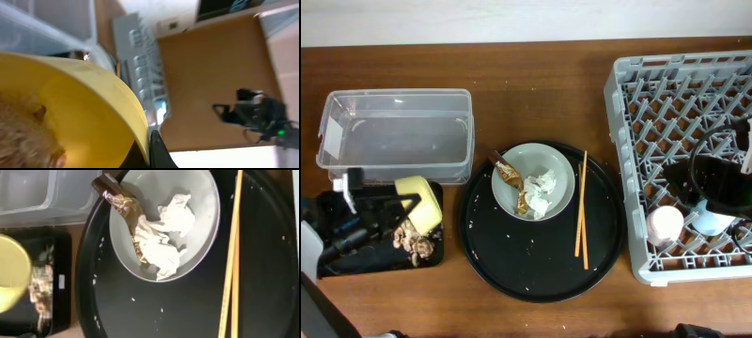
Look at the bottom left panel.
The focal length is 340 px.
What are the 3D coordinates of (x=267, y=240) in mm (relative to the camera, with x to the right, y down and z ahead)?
(144, -16, 394)

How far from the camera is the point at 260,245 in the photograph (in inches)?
15.72

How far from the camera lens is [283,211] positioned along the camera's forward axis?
1.245 feet

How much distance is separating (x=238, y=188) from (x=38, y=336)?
40.4 cm

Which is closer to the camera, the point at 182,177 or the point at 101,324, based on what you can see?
the point at 182,177

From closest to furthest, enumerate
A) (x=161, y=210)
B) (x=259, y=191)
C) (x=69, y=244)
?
(x=259, y=191) → (x=161, y=210) → (x=69, y=244)

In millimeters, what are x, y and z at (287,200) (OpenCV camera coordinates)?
(163, -63, 376)

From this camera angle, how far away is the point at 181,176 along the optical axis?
47.3cm

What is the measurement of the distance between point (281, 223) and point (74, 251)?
359 millimetres

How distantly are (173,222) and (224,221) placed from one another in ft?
0.223

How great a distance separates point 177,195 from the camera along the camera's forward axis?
45.0cm

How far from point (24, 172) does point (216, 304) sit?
19.74 inches

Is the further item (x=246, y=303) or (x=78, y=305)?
(x=78, y=305)

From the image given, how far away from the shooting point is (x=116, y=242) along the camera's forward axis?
0.518 metres

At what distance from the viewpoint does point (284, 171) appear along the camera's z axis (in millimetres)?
392

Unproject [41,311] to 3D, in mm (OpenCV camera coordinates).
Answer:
(-177, 95, 590)

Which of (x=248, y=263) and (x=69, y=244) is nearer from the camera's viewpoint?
(x=248, y=263)

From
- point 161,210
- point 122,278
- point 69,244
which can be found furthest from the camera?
point 69,244

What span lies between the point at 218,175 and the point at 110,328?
282 millimetres

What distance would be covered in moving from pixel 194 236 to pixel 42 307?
0.293m

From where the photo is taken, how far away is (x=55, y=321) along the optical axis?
56.4 cm

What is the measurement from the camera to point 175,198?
44.8 centimetres

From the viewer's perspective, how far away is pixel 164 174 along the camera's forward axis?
49.1 cm
